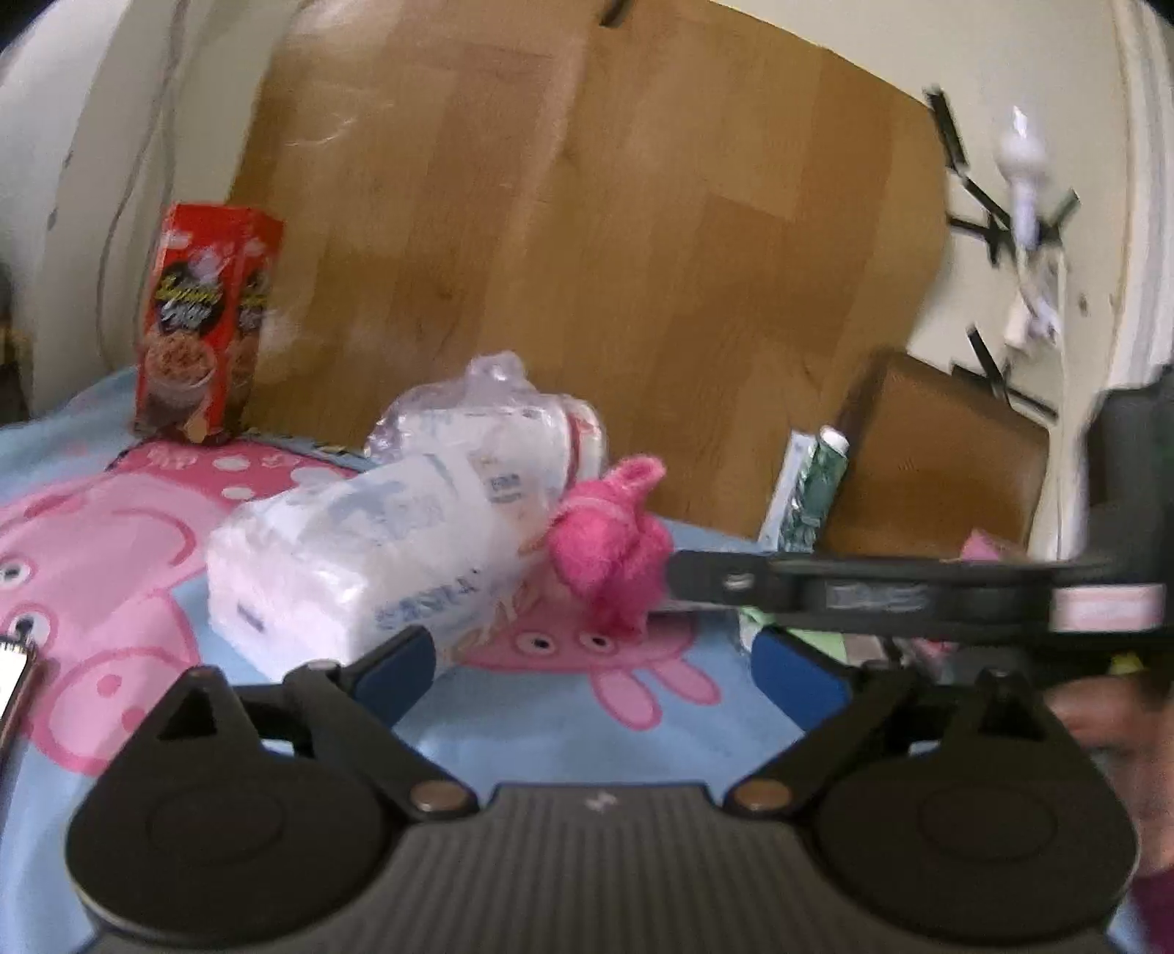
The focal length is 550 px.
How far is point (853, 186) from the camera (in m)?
0.440
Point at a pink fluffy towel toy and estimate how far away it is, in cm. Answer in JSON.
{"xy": [613, 547], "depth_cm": 23.5}
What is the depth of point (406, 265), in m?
0.467
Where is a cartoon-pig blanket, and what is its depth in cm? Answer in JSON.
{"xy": [514, 726], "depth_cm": 19.2}
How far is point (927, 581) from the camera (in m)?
0.139
